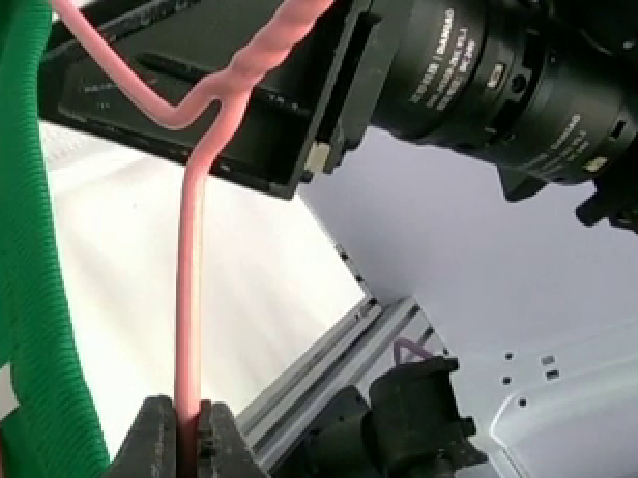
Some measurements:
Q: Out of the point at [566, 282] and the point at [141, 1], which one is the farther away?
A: The point at [566, 282]
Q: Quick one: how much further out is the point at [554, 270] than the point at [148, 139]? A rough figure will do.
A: ~25 inches
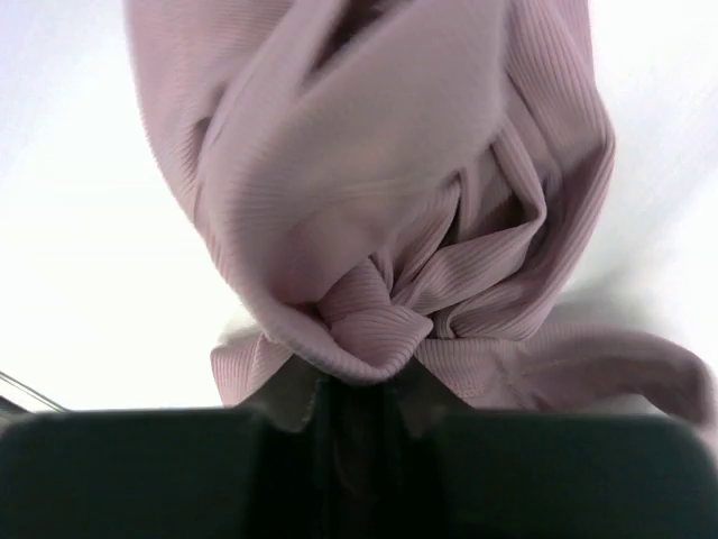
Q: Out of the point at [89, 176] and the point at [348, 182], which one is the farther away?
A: The point at [89, 176]
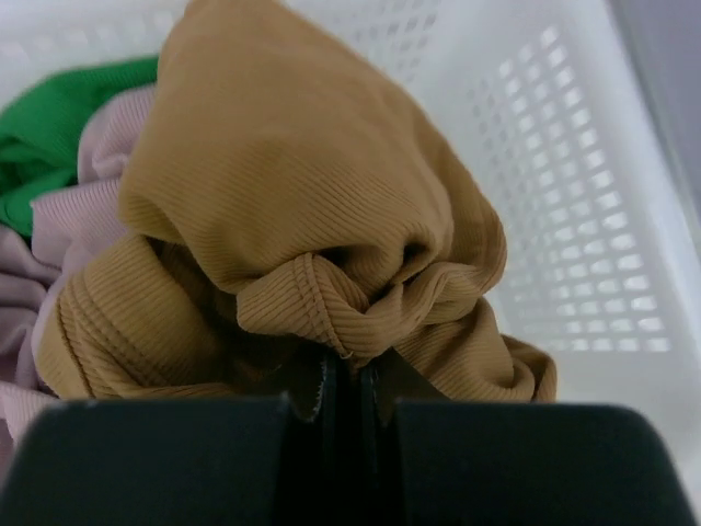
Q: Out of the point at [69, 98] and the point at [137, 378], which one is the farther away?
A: The point at [69, 98]
